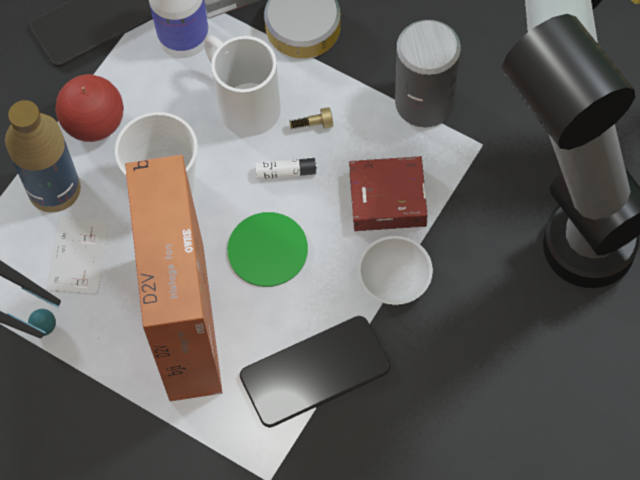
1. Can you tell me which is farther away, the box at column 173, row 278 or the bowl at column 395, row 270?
bowl
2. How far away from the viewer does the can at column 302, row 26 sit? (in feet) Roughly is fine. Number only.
6
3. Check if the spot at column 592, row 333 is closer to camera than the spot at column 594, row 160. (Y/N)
N
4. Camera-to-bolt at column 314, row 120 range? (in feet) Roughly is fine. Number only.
6
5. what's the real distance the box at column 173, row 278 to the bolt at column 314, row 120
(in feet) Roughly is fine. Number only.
1
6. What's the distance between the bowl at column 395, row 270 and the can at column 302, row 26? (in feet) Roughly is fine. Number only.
1
